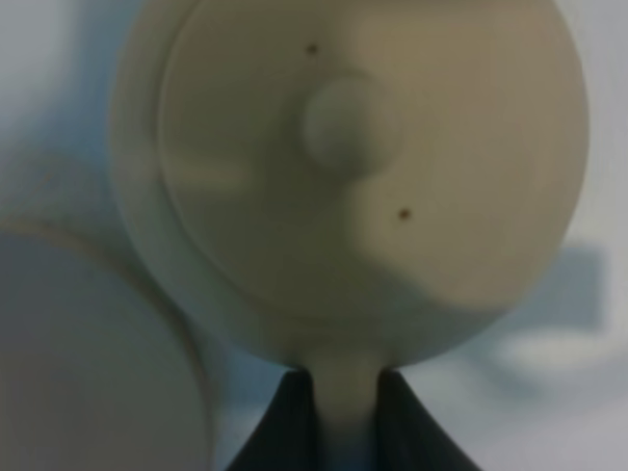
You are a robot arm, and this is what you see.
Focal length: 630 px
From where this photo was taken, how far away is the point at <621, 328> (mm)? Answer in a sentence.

From where the picture was taken, the point at <621, 328> is about 154 millimeters away.

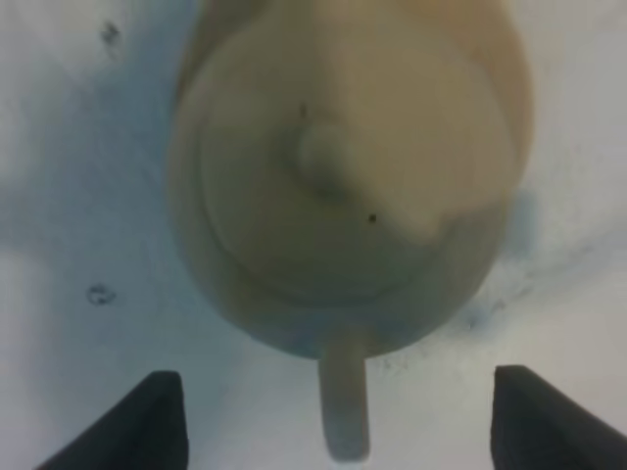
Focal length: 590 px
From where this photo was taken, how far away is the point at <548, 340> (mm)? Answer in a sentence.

From where the picture was taken, the point at <548, 340> is about 188 millimeters away.

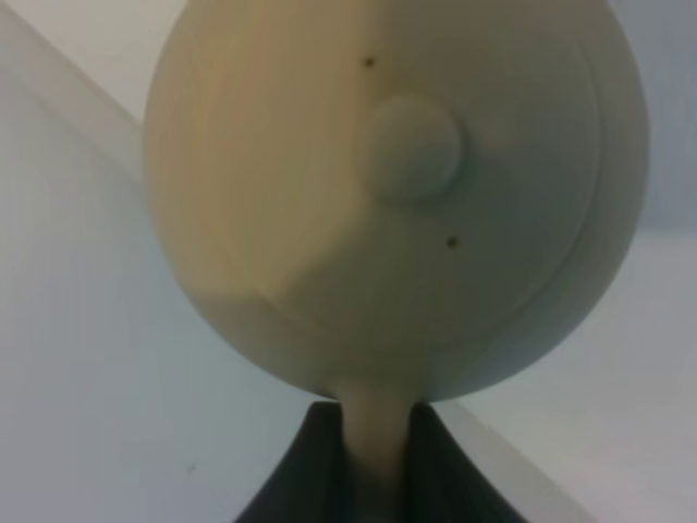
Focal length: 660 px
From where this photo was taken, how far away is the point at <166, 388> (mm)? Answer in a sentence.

From where the picture was taken, the point at <166, 388> is about 327 millimeters away.

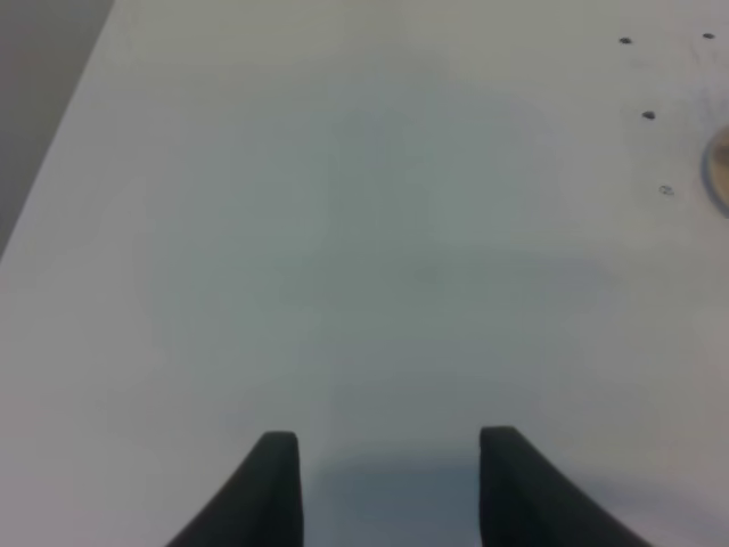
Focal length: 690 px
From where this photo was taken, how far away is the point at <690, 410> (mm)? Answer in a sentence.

From where the picture was taken, the point at <690, 410> is about 318 millimeters away.

